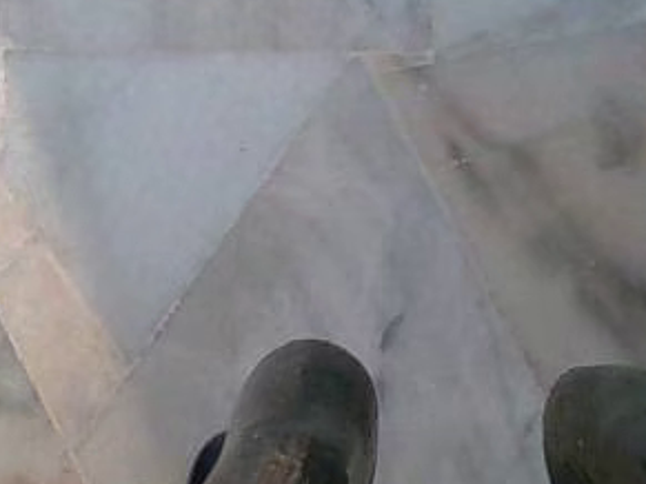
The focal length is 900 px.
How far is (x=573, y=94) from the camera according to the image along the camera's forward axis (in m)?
0.665

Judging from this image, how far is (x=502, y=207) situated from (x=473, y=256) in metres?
0.041

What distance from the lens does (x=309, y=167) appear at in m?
0.658

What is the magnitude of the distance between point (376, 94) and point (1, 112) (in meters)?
0.271

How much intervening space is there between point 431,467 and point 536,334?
0.401 feet

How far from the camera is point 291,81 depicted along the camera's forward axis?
666 millimetres

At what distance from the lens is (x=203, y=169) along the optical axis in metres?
0.658

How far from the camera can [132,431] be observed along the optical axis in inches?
24.87

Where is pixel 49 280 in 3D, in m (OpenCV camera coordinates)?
(-0.195, 0.029, 0.647)

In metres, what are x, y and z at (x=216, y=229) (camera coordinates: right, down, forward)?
(-0.076, -0.007, 0.652)

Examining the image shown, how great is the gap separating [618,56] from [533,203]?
4.93 inches

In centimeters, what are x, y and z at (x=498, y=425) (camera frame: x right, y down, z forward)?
(12.6, 13.2, 63.3)

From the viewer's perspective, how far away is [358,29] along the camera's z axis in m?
0.671

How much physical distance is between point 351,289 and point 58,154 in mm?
232

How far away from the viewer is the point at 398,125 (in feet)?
2.170

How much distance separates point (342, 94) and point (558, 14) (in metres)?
0.169

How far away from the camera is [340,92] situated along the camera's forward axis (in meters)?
0.665

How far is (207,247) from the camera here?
0.650 m
